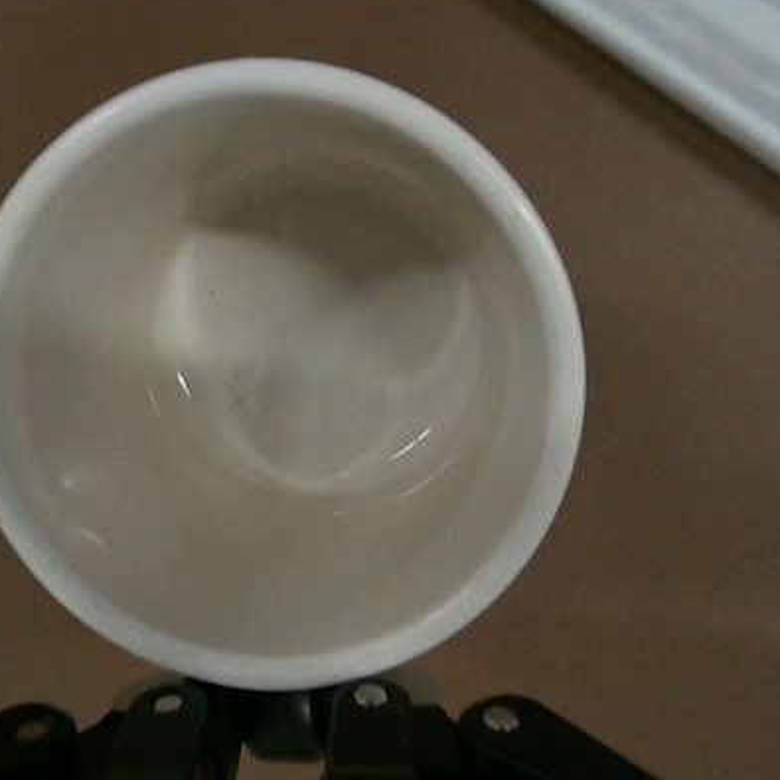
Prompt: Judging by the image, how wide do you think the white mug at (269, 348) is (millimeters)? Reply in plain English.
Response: The white mug at (269, 348) measures 101 mm across.

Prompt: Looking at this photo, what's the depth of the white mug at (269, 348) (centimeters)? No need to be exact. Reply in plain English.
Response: The estimated depth of the white mug at (269, 348) from the camera is 20 cm.

